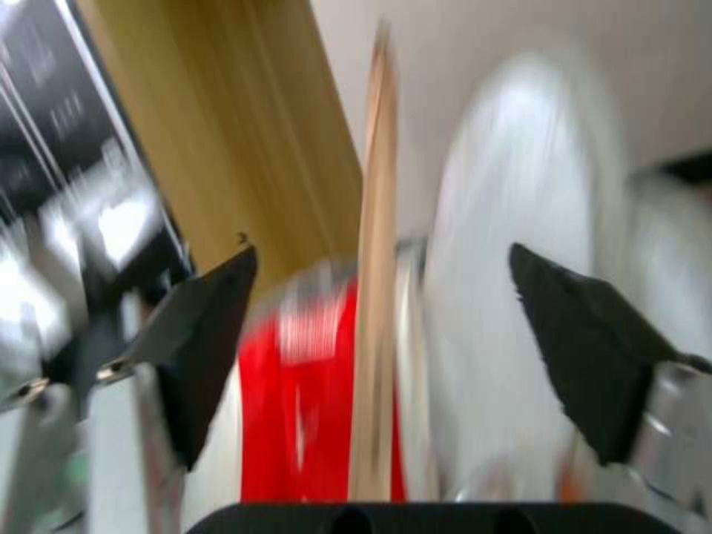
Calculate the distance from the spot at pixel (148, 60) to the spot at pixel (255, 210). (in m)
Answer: 0.173 m
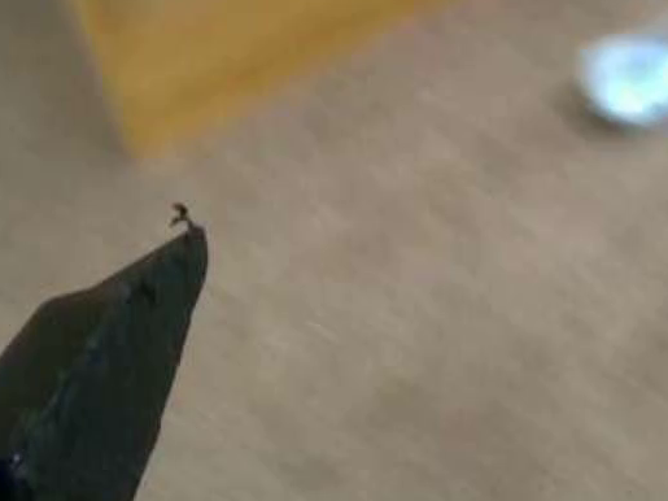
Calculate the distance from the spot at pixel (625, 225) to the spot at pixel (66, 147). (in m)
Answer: 0.552 m
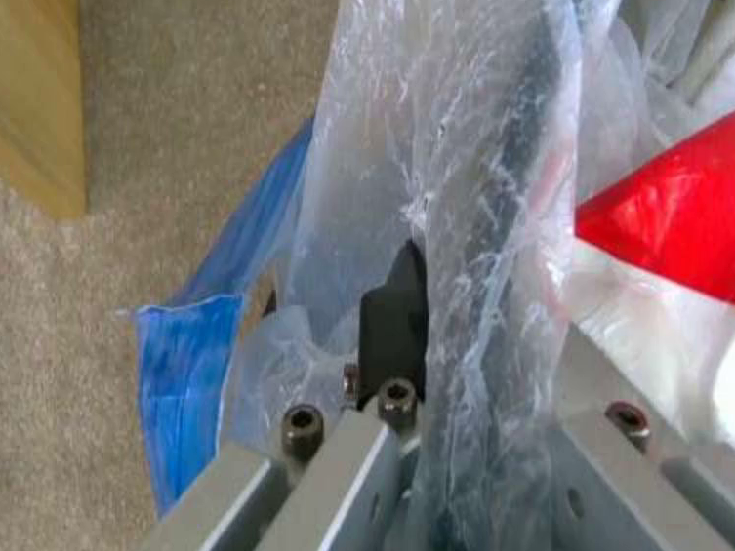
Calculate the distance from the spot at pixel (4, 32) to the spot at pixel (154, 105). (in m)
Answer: 0.122 m
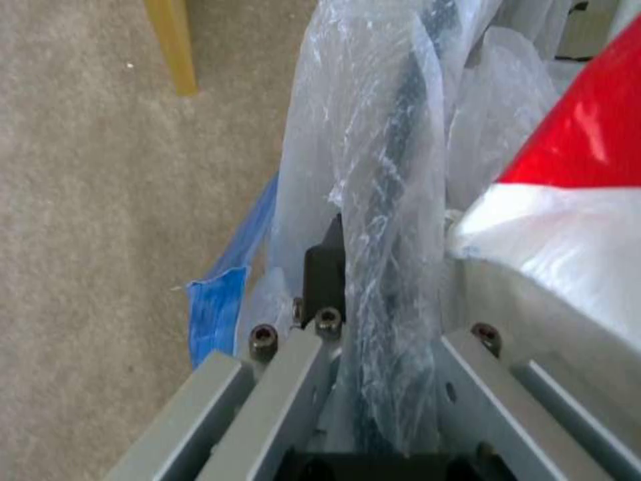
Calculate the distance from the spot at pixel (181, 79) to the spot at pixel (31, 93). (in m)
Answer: 0.191 m
